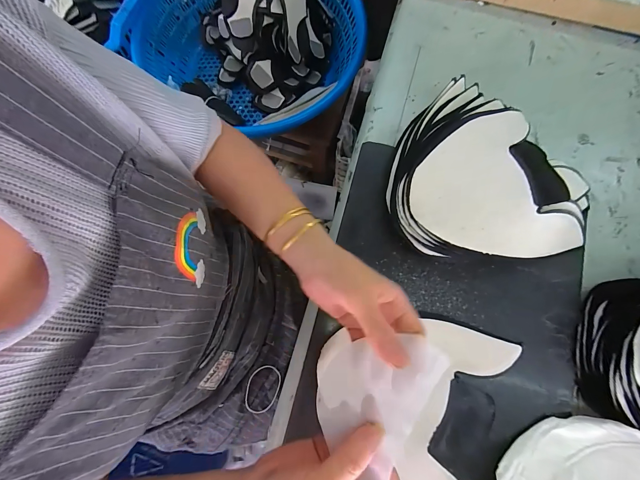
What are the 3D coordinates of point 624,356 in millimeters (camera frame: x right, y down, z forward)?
(319, 122, 292)

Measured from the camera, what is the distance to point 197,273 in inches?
9.24

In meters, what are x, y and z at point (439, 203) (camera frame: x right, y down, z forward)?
(0.136, -0.041, 0.319)

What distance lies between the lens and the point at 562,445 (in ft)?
0.963

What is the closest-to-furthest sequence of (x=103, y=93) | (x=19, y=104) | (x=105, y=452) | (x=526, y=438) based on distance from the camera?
(x=19, y=104) < (x=103, y=93) < (x=105, y=452) < (x=526, y=438)

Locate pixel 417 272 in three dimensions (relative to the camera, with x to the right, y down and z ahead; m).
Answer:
(0.118, 0.040, 0.338)

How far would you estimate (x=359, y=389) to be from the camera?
218 millimetres

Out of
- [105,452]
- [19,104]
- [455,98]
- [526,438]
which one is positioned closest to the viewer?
[19,104]

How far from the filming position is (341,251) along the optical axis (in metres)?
0.255

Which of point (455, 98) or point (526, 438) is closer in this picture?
point (526, 438)

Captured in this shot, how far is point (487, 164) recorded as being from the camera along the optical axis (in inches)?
13.07

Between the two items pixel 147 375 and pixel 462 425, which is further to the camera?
pixel 462 425

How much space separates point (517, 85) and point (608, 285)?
317 mm

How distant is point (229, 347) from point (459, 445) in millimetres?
286

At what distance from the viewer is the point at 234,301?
37.1 cm

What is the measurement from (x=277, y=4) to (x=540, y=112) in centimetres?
57.2

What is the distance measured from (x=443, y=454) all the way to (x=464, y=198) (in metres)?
0.276

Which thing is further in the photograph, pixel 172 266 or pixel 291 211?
pixel 291 211

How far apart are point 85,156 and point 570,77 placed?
63.1cm

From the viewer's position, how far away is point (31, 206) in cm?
14.5

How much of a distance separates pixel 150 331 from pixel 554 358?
41.2cm

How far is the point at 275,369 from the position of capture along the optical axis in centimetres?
39.2

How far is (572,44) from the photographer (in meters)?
0.452
